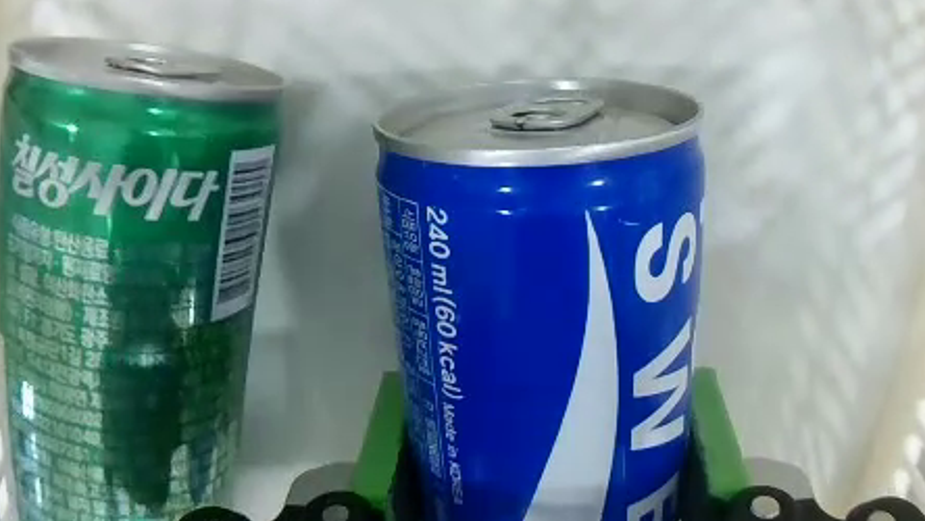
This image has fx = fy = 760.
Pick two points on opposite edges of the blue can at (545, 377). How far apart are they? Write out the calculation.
True span ≈ 4.4 cm
Edges: (405, 385), (692, 370)
Span in the image = √((692 − 405)² + (385 − 370)²) = 287 px
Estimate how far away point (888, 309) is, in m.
0.184
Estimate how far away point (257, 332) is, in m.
0.164
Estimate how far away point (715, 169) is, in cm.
16.7
